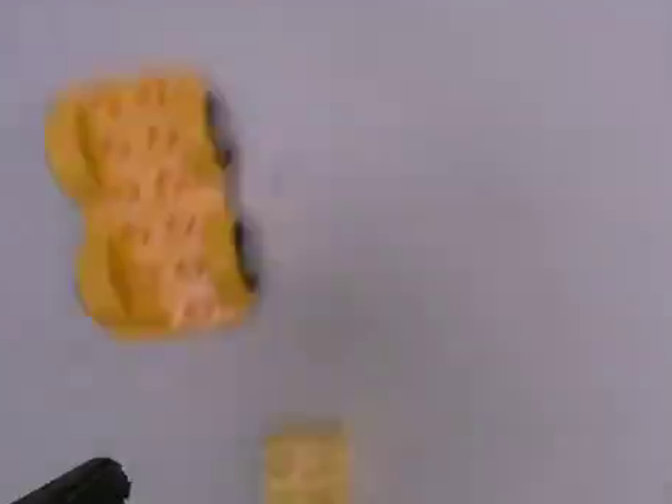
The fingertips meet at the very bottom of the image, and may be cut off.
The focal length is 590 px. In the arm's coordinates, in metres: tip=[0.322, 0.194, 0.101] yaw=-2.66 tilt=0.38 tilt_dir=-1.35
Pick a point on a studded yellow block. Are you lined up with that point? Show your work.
Studded yellow block: at (307, 500)
Spot straight below the gripper: (370, 333)
Offset right in the picture ≈ -0.026 m
Offset up in the picture ≈ -0.060 m
Picture right, in the arm's axes = (cos(yaw), sin(yaw)) = (cos(-2.66), sin(-2.66)) = (-0.886, -0.463)
Picture up, in the arm's axes = (-sin(yaw), cos(yaw)) = (0.463, -0.886)
Move = offset right × picture right + offset up × picture up = -0.026 × (-0.886, -0.463) + (-0.060) × (0.463, -0.886) = (-0.005, 0.065) m
Goal = tip + move = (0.322, 0.194) + (-0.005, 0.065) = (0.317, 0.259) m
Length of the move = √((-0.005)² + 0.065²) = 0.065 m
Lined up (within 0.02 m)? 0.065 ≥ 0.02, so no
